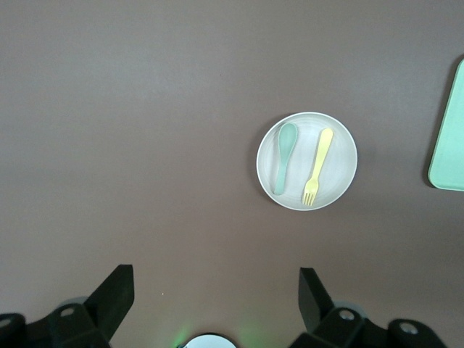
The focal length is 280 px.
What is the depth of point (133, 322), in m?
0.685
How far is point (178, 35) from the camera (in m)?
0.530
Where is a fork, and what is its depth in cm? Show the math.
Position in the image: (312, 186)
Edges: (306, 204), (329, 128)
Size in pixels = sqrt((329 - 306)**2 + (204 - 128)**2) = 79 px
True size ~ 16.3 cm
Distance = focal length * true size / size in pixels = 280 * 16.3 / 79 = 57.8 cm
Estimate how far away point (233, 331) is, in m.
0.681
